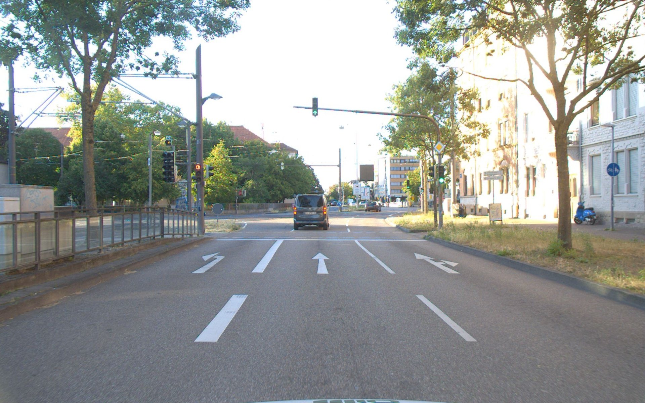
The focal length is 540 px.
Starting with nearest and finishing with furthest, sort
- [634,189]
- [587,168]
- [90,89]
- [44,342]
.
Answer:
[44,342]
[90,89]
[634,189]
[587,168]

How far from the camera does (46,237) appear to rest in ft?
32.2

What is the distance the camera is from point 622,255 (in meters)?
13.2

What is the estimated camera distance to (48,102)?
1096 inches

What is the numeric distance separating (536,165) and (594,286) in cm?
2854

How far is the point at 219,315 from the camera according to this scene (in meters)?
7.42

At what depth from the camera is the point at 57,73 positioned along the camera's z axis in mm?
13196

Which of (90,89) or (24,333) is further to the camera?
(90,89)

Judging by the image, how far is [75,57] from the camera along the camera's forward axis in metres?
13.2

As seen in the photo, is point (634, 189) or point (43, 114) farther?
point (43, 114)

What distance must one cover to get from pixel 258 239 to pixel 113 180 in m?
48.5

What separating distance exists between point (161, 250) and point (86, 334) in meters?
9.41

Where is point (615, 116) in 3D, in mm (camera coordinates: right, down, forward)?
(14399, -3896, 27159)

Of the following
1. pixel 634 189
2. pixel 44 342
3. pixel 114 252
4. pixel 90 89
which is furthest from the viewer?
pixel 634 189

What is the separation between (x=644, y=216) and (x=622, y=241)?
8.80 m

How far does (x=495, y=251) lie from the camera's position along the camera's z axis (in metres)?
15.5

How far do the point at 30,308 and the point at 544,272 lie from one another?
9797 mm

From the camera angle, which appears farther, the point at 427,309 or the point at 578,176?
the point at 578,176

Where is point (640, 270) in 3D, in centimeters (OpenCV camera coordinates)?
(616, 135, 1067)

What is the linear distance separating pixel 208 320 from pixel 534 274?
25.6 feet

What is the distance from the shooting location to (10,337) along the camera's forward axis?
6.29m

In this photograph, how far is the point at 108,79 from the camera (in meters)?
14.3

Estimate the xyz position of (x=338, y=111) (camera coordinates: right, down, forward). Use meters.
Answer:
(0.51, -3.93, 25.72)
